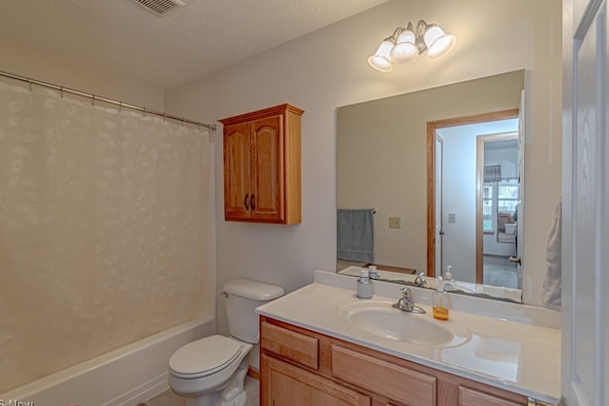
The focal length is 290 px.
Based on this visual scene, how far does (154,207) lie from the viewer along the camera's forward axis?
2173 millimetres

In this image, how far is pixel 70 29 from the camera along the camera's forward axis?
70.6 inches

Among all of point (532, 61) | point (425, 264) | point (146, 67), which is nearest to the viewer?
point (532, 61)

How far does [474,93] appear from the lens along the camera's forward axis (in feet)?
4.54

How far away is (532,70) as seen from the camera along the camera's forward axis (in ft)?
4.06

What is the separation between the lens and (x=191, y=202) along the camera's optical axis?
2.42 m

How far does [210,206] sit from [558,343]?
2.36 meters

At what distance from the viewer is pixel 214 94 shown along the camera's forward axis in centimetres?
244

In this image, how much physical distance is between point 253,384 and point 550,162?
7.43 ft

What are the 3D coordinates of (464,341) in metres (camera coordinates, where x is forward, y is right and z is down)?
(1.12, 0.62, 0.54)

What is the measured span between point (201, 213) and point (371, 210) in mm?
1507

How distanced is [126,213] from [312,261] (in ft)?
4.44

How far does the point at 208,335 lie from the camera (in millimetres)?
2486

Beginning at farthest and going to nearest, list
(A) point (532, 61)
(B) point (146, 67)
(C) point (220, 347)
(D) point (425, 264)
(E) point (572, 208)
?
(B) point (146, 67)
(C) point (220, 347)
(D) point (425, 264)
(A) point (532, 61)
(E) point (572, 208)

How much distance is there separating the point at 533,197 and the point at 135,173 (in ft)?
7.80

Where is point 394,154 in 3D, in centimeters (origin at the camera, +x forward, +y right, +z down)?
(165, 52, -28)

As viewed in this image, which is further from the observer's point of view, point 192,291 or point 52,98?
point 192,291

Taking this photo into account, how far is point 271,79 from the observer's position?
2074 millimetres

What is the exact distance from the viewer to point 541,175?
1.24 metres

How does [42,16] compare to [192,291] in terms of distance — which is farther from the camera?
[192,291]

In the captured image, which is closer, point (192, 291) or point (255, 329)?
point (255, 329)

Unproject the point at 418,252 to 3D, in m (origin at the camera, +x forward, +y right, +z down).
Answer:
(1.59, 0.63, 0.27)

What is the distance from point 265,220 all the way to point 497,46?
156 cm
